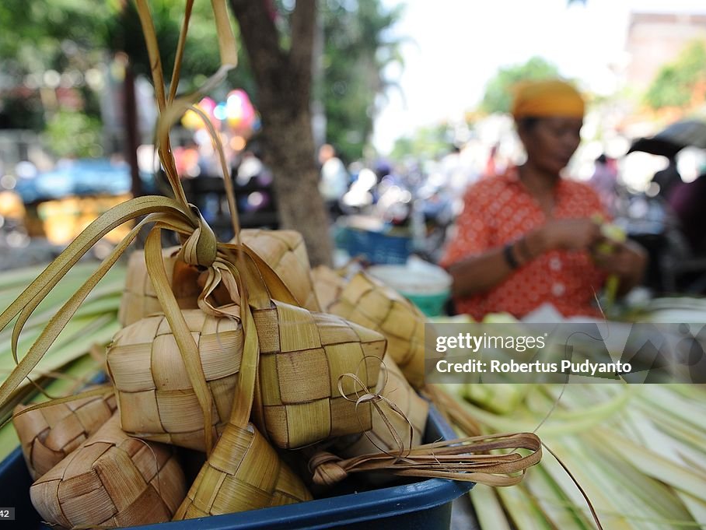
**The orange head wrap and pixel column 228, row 328: which is further from the camera?**
The orange head wrap.

**The red patterned blouse and the blue plastic crate located at column 375, row 245: which is further from the camera?**
The blue plastic crate.

**Pixel column 207, row 387 and the green plastic bowl: which is further from the camera?**
The green plastic bowl.

**Pixel column 235, row 419 and the person in background located at column 536, row 223: which is further from the camera?**
The person in background located at column 536, row 223.

